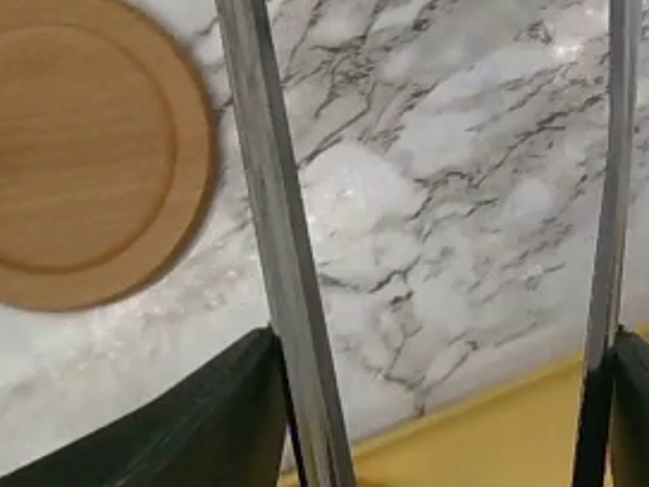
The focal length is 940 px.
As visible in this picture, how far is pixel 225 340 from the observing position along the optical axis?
0.273 meters

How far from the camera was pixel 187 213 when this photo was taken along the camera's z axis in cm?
26.7

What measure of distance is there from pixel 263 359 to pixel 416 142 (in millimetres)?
139

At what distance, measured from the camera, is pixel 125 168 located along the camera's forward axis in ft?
0.884

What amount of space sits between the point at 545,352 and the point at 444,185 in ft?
0.181

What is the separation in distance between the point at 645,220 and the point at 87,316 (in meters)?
0.160

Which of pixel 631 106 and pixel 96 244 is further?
pixel 96 244

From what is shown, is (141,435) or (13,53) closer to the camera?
(141,435)

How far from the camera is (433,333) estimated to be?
0.264 meters

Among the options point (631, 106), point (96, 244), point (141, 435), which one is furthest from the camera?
point (96, 244)

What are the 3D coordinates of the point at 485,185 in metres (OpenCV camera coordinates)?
(0.046, -0.016, 0.260)

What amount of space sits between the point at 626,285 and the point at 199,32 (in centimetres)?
14.0

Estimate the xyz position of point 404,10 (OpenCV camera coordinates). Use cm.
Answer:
(2.3, -6.5, 26.2)

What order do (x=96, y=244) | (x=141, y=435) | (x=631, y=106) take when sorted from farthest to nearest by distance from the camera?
(x=96, y=244) > (x=631, y=106) > (x=141, y=435)

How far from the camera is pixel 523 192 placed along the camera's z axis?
0.258 metres

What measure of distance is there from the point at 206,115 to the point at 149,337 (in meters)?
0.065

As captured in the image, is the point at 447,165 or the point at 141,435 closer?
the point at 141,435

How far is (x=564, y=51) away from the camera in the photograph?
0.255 m

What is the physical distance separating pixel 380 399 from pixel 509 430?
1.48 inches

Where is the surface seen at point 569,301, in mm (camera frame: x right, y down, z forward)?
(69, 17, 257)

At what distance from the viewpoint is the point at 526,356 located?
0.852ft

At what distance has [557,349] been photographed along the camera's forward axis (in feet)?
0.846

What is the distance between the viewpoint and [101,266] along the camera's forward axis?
0.890 feet
